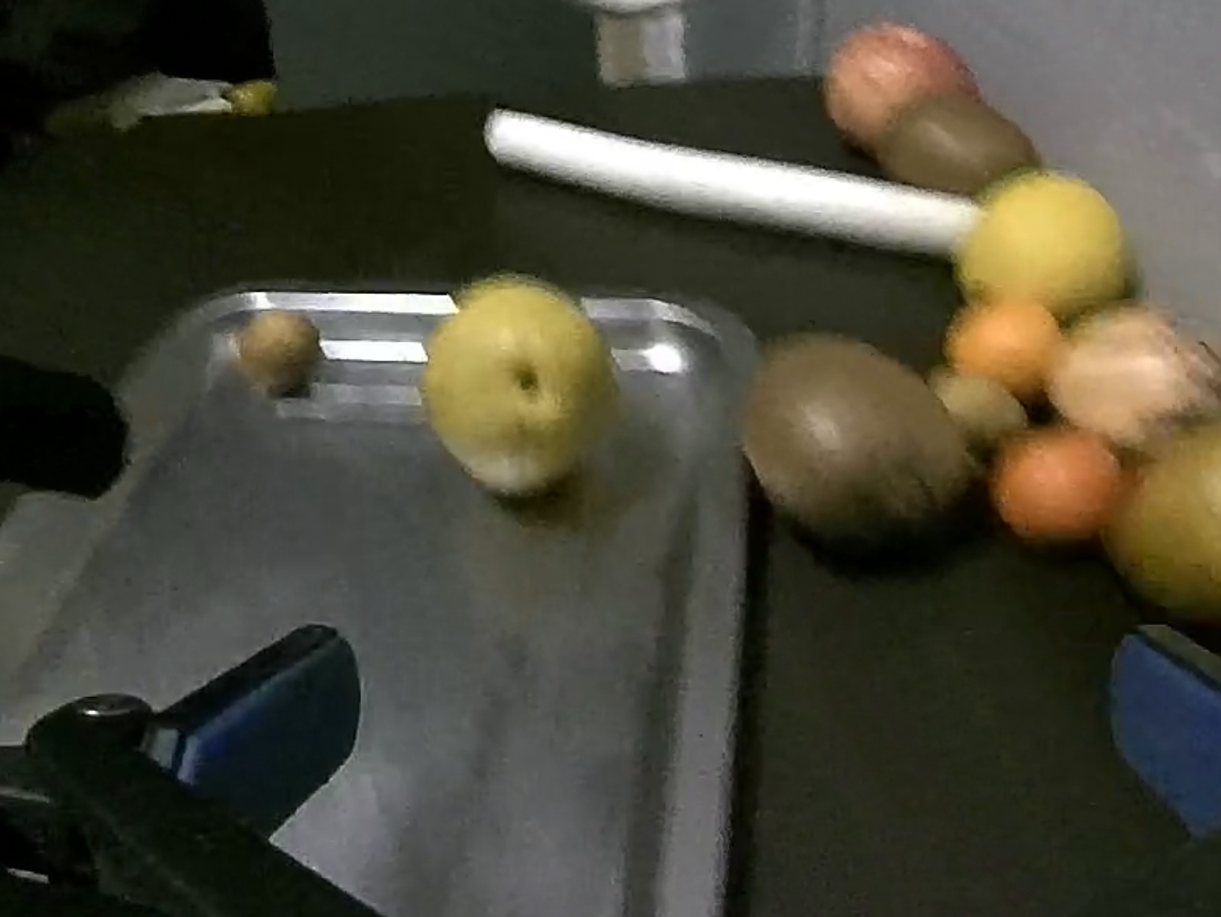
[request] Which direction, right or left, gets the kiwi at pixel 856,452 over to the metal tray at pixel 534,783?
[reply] left
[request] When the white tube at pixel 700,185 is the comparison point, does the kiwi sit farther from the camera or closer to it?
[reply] closer
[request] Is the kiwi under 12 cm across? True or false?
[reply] true
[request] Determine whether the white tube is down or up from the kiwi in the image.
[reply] up
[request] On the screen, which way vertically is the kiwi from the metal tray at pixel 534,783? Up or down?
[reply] up
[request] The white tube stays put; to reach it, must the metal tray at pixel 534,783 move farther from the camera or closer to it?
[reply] farther
